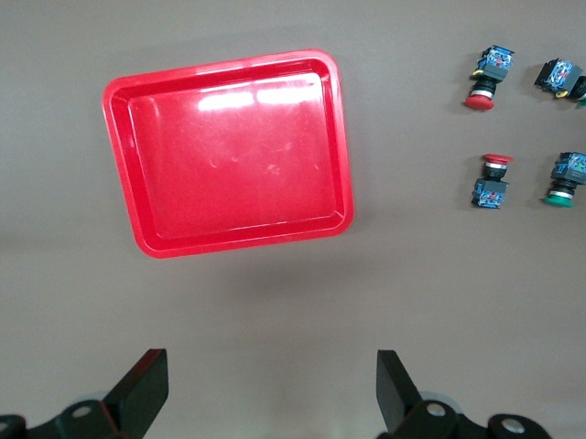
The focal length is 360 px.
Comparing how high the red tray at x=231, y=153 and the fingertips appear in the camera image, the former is higher.
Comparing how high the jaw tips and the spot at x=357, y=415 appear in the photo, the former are higher.
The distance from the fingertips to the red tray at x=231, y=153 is 0.408 metres.
